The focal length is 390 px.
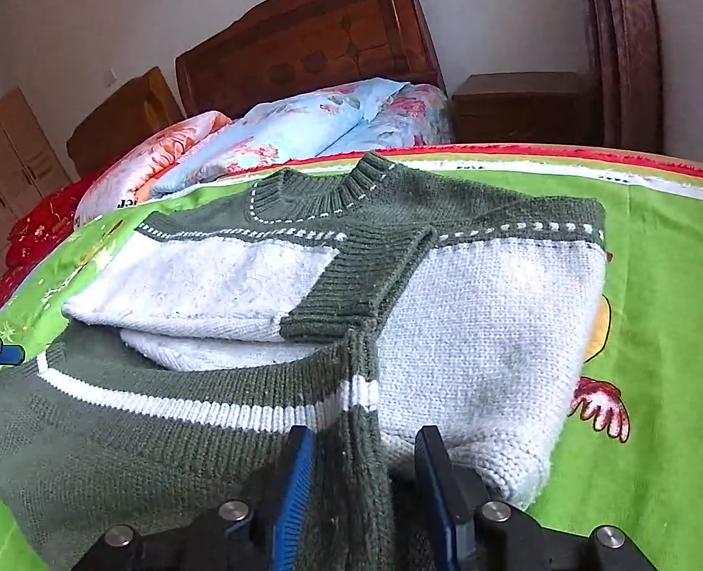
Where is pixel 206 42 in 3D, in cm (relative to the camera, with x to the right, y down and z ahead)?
(-77.5, -133.9, 168.6)

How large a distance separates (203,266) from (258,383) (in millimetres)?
130

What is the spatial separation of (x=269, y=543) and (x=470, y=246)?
14.7 cm

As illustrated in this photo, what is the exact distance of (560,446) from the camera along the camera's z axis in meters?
0.110

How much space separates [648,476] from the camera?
0.087m

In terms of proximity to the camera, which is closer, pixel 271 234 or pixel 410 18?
pixel 271 234

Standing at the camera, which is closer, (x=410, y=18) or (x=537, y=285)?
(x=537, y=285)

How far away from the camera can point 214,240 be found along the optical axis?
275 mm

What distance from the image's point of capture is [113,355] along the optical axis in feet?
0.769

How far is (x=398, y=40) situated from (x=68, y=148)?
3.131 m

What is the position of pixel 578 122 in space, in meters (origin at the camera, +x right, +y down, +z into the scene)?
(0.731, -0.561, 1.036)

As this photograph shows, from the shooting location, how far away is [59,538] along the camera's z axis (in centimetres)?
11.3

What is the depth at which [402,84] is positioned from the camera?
4.442 ft

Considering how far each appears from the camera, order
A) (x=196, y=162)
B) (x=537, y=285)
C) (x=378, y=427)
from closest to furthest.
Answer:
(x=378, y=427) < (x=537, y=285) < (x=196, y=162)

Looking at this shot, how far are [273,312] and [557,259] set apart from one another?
0.435ft

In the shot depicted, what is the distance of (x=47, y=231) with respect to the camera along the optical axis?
192.7 centimetres

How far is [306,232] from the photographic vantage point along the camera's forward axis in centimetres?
23.5
